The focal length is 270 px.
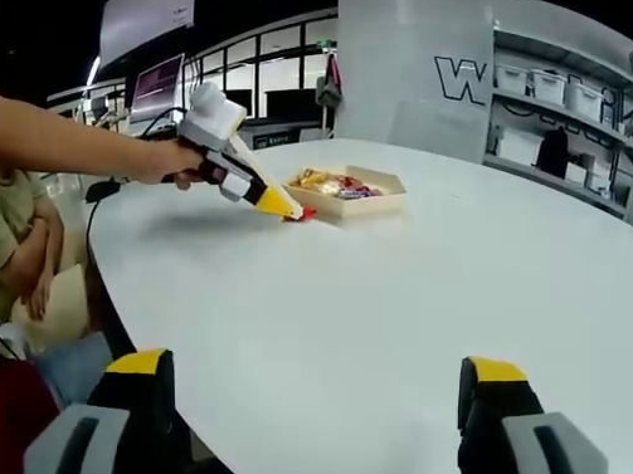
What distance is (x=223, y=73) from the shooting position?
4128 mm

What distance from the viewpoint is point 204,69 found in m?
4.326

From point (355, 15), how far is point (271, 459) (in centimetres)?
326.1

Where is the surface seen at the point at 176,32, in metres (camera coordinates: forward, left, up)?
(0.514, 0.402, 0.597)

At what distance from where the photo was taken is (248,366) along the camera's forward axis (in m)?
0.159

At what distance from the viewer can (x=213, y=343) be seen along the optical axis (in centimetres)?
17.3

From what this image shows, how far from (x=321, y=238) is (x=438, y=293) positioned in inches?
6.04

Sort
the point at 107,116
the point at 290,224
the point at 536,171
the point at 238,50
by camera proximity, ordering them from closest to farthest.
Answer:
1. the point at 290,224
2. the point at 536,171
3. the point at 107,116
4. the point at 238,50

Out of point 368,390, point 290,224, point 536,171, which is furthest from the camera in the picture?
point 536,171

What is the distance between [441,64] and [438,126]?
171.6cm

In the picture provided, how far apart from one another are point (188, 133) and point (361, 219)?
0.856 ft

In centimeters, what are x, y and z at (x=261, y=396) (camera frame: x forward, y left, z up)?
(13.8, 3.3, -9.8)

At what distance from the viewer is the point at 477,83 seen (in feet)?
6.337

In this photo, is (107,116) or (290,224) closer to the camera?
(290,224)

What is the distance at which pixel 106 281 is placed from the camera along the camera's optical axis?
0.222 m

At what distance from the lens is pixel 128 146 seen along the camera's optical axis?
0.255m

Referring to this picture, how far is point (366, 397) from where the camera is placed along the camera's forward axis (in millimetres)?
139

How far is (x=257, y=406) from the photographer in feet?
0.431

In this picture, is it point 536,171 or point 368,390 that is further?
point 536,171

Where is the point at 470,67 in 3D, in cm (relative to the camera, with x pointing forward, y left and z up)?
(189.9, -152.7, 168.3)

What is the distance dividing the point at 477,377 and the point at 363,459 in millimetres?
82

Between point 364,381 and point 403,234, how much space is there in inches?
8.88

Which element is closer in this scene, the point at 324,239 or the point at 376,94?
the point at 324,239
